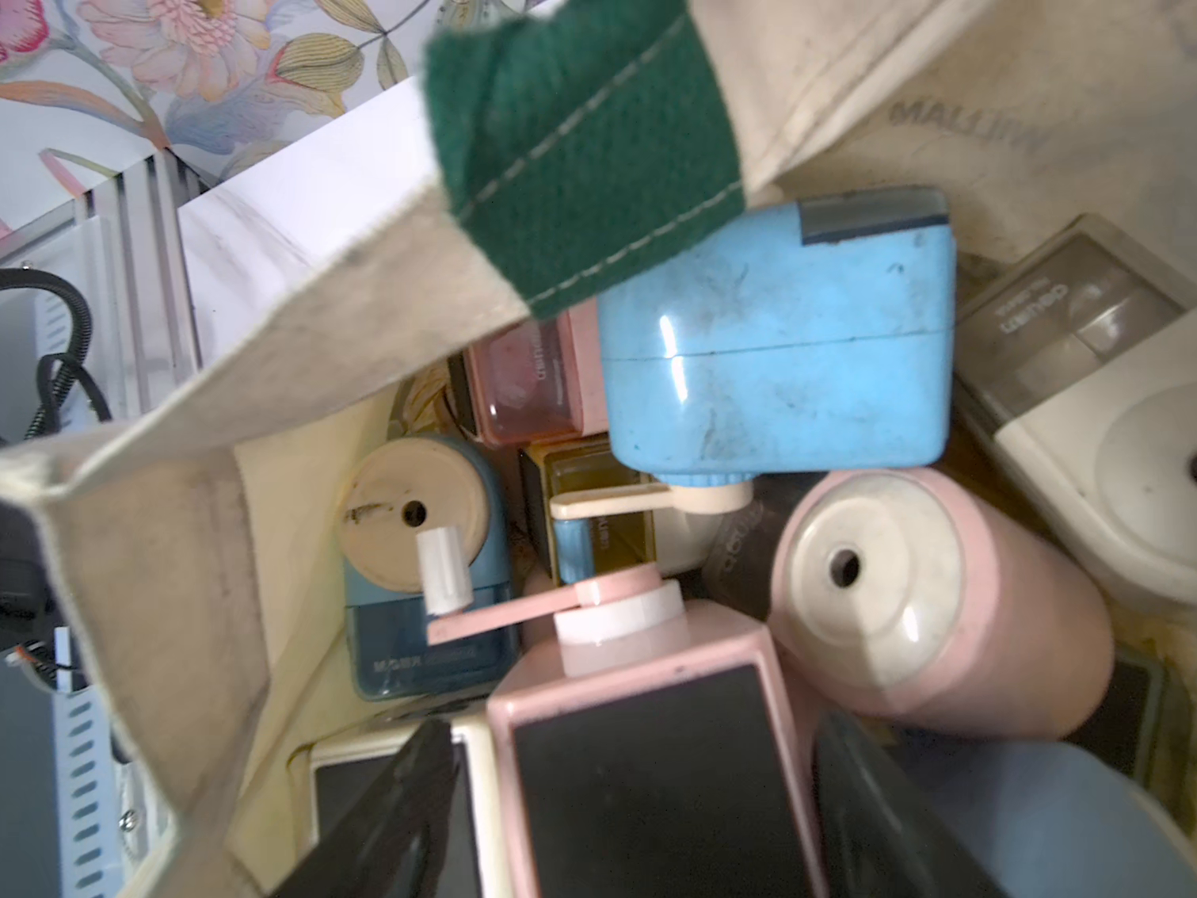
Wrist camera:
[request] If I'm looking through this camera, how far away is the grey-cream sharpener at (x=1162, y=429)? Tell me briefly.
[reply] Roughly 10.3 centimeters from the viewpoint.
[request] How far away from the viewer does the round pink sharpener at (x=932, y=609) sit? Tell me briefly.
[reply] Roughly 10.8 centimeters from the viewpoint.
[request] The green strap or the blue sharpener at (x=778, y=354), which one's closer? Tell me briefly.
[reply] The green strap is closer.
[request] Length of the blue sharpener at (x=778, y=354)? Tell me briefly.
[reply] I'd say 7.9 centimeters.
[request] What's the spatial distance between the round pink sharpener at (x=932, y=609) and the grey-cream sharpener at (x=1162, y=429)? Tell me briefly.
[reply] Roughly 5.4 centimeters.
